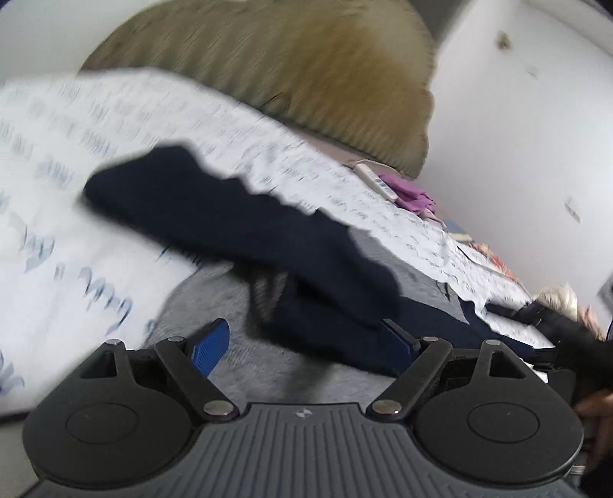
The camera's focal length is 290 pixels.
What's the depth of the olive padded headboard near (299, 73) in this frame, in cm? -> 86.6 cm
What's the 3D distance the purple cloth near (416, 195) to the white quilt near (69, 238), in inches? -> 38.4 in
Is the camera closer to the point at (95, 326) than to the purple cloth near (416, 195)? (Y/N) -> Y
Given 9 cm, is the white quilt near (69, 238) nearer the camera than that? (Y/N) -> N
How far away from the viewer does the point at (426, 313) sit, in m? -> 0.270 m
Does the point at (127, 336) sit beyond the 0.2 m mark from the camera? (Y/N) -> N
